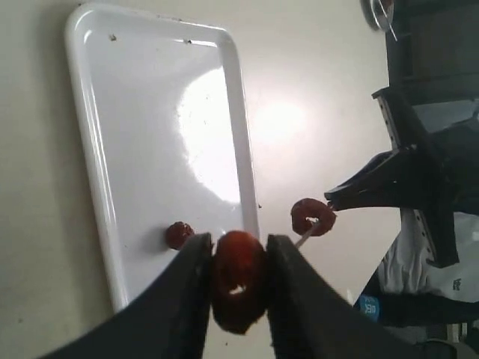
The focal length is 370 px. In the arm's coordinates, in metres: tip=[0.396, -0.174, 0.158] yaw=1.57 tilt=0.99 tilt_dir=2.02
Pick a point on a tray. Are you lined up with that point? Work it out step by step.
Tray: at (157, 84)
Going straight down, the gripper lands at: (243, 261)
Error right in the picture ≈ 0.116 m (measured in the arm's xy plane; from this camera angle, the point appears left of the landing spot)
Error up in the picture ≈ 0.102 m
Picture right, in the arm's axes = (cos(yaw), sin(yaw)) = (cos(1.57), sin(1.57)) = (0.001, 1.000)
Picture up, in the arm's axes = (-sin(yaw), cos(yaw)) = (-1.000, 0.001)
Move = error right * picture right + error up * picture up = 0.116 * (0.001, 1.000) + 0.102 * (-1.000, 0.001) = (-0.102, 0.116) m
Target = tip + move = (0.396, -0.174) + (-0.102, 0.116) = (0.294, -0.058) m
Distance to move = sqrt((-0.102)^2 + 0.116^2) = 0.154 m
Lined up (within 0.02 m)? 0.154 >= 0.02, so no
